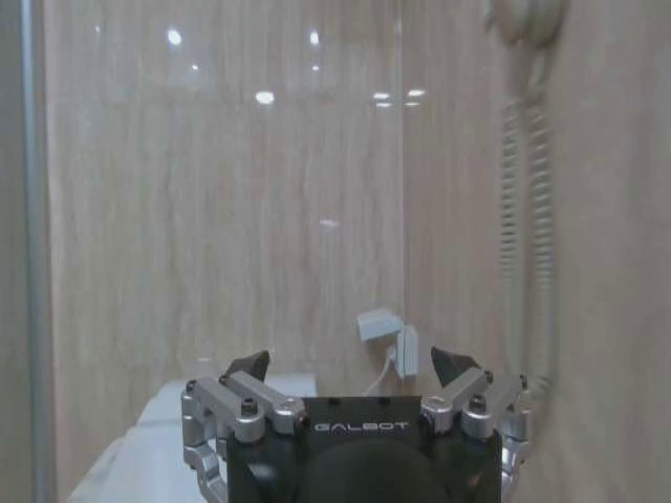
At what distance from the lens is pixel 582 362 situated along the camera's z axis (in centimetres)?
33.2

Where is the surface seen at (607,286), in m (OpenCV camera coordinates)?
(0.242, 0.020, 0.305)

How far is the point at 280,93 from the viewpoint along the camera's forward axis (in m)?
0.997

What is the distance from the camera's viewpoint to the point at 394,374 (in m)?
1.011

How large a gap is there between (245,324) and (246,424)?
0.918 meters

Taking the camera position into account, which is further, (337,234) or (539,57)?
(337,234)

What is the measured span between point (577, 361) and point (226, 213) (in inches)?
34.98

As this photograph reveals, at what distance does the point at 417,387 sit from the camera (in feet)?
2.911

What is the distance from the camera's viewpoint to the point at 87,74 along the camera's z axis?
970 millimetres

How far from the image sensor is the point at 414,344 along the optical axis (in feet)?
2.932

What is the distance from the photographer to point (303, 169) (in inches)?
39.62

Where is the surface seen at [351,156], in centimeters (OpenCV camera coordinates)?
(3.4, -22.6, 101.5)

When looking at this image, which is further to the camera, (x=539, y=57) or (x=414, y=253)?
(x=414, y=253)

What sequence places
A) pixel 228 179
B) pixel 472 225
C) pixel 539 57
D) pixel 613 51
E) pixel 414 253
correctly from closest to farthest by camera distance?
1. pixel 613 51
2. pixel 539 57
3. pixel 472 225
4. pixel 414 253
5. pixel 228 179

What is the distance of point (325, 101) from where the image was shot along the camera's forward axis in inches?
39.61

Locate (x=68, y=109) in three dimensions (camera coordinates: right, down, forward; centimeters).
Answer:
(-78.8, -32.1, 96.9)

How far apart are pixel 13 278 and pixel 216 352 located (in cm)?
56.7

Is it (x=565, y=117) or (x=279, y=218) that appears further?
(x=279, y=218)

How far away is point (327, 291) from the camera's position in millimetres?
1022

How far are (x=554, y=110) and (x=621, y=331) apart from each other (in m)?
0.183

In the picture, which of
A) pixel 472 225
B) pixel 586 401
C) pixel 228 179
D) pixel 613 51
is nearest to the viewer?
pixel 613 51

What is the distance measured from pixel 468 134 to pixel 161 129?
0.848m

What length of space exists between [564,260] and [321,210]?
28.75 inches
